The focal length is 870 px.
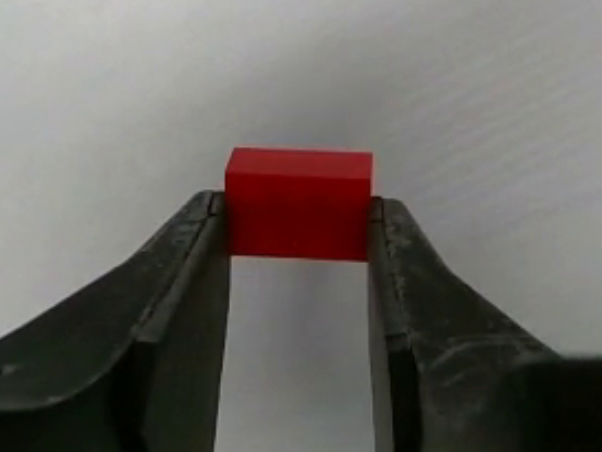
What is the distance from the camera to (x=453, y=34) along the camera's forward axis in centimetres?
21.7

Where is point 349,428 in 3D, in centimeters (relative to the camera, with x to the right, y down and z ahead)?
(1.4, 5.6, 25.0)

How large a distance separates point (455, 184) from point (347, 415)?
0.236ft

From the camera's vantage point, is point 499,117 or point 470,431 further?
point 499,117

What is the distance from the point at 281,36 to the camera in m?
0.216

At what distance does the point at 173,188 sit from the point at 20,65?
49 millimetres

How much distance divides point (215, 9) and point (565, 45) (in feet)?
0.298

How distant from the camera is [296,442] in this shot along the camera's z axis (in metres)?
0.251

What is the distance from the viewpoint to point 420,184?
0.229 meters

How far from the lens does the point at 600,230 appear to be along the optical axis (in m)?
0.235

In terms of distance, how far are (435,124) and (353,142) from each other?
2.2 centimetres

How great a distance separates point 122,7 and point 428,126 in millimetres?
84

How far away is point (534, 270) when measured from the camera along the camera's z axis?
23.8 cm

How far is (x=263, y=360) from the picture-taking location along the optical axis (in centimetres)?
24.2

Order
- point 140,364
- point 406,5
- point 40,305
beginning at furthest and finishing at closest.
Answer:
point 40,305 > point 406,5 > point 140,364

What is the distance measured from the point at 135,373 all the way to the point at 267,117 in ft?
0.482

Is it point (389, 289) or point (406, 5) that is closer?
point (389, 289)

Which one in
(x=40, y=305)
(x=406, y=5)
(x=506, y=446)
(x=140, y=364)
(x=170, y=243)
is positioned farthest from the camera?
(x=40, y=305)

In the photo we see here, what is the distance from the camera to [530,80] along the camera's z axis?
222mm

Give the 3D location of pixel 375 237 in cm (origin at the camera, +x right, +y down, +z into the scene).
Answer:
(1.1, 0.1, 12.6)

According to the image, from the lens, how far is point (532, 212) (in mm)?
233

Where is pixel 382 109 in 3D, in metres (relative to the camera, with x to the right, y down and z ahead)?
(0.021, -0.030, 0.223)

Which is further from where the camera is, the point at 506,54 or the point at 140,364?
the point at 506,54
